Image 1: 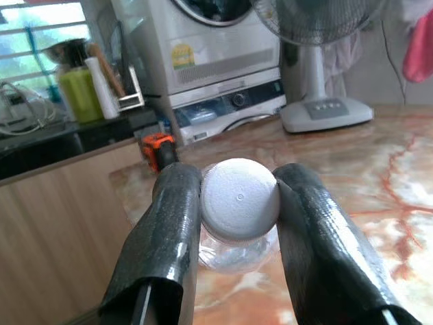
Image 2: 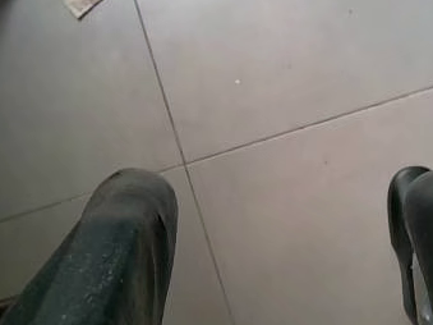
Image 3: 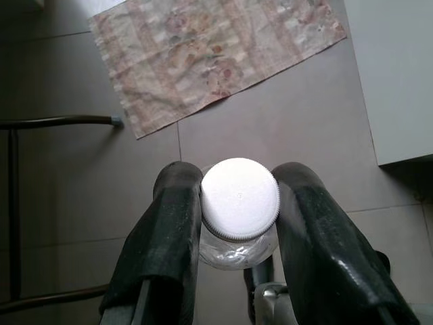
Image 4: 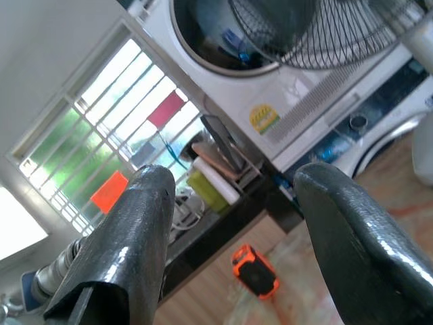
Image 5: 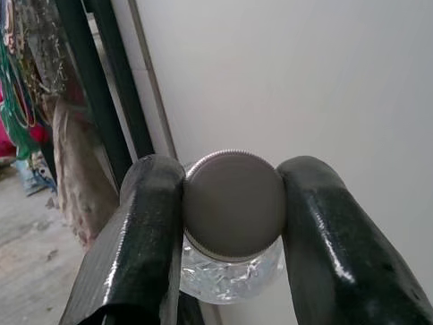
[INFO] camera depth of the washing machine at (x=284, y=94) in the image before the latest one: 85.1 centimeters
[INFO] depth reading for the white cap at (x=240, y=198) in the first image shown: 9.0 centimeters
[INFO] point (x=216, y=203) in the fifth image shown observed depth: 8.9 centimeters
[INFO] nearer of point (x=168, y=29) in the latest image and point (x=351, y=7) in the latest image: point (x=351, y=7) in the latest image
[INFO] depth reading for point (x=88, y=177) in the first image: 103.2 centimeters
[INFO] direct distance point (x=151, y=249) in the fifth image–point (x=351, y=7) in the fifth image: 29.9 centimeters
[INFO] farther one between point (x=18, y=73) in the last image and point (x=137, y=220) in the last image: point (x=18, y=73) in the last image
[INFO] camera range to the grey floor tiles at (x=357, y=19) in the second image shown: 62.2 centimeters
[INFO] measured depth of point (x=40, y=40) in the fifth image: 74.2 centimeters
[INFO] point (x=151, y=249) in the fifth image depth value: 6.2 centimeters
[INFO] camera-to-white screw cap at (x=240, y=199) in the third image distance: 8.7 centimeters
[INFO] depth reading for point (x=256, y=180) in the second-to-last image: 106.0 centimeters
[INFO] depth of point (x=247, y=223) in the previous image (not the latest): 102.5 centimeters
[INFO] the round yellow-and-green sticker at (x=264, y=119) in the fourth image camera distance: 87.3 centimeters
